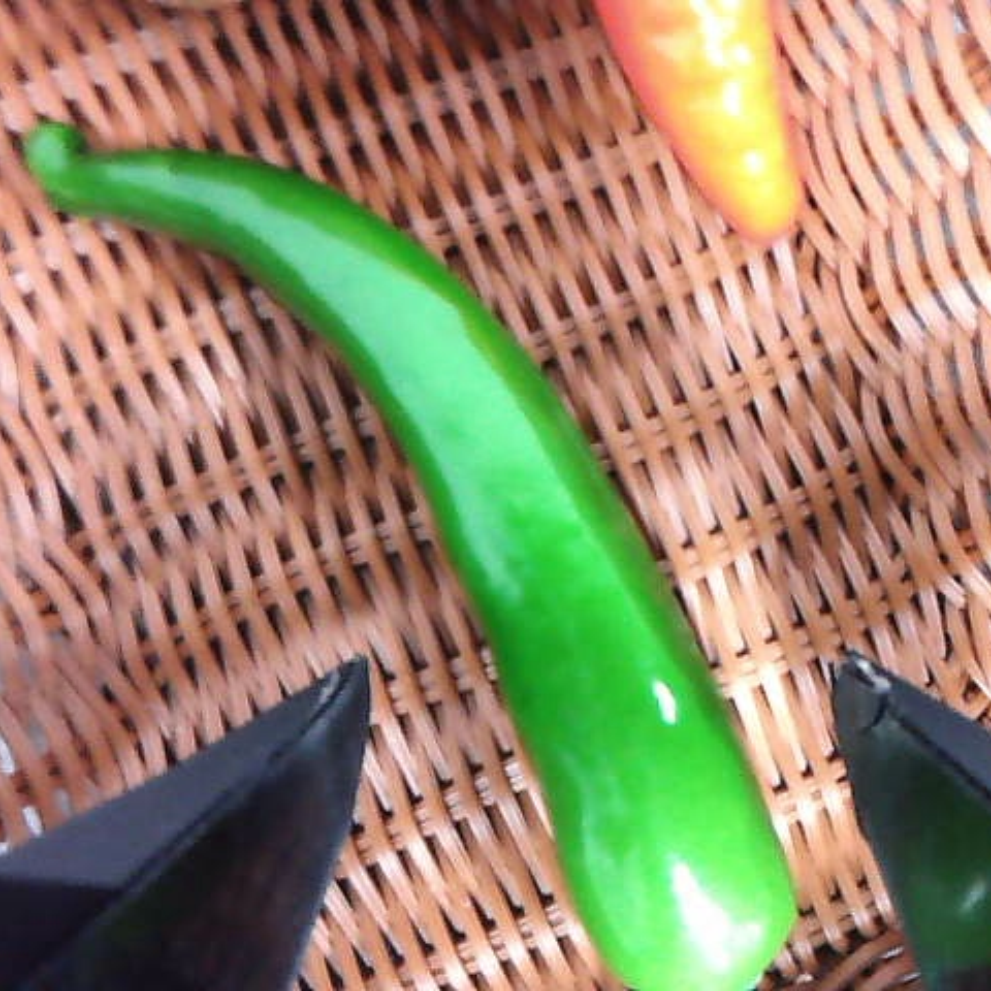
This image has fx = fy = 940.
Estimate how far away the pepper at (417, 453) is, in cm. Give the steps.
Real size ≈ 14.0 cm
Endpoints: (199, 153), (777, 945)
Apparent size = √((777 − 199)² + (945 − 153)²) = 980 px
Depth = focal length × real size / apparent size = 940 × 14.0 / 980 = 13.4 cm
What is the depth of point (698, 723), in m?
0.126
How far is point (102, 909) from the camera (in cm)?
7.2
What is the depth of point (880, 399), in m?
0.158
